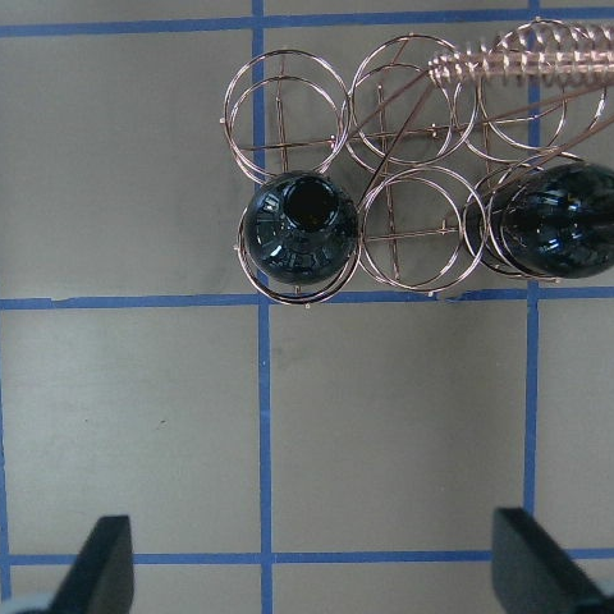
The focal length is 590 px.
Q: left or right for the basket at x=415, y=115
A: Right
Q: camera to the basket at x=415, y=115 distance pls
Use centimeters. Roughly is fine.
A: ~51cm
